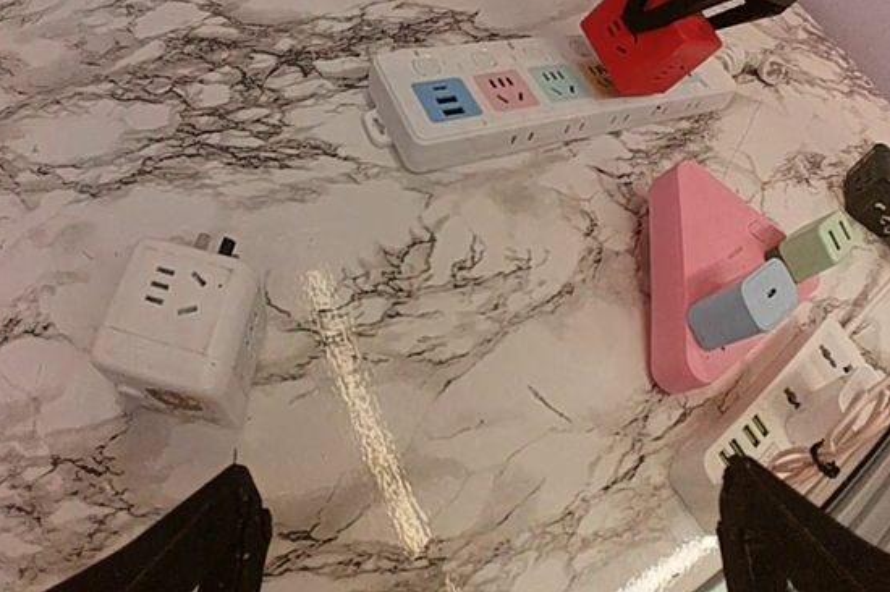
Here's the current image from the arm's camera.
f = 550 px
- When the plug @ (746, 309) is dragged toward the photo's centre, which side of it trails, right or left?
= right
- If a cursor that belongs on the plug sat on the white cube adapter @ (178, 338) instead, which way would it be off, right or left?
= left
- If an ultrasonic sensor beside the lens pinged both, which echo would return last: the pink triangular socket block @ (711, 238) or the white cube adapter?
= the pink triangular socket block
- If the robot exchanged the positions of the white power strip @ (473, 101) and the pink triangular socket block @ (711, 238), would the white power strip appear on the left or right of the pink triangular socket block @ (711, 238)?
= right
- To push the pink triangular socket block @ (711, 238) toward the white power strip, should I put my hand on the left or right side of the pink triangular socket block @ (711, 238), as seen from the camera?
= right
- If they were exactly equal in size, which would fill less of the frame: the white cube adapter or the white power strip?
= the white power strip
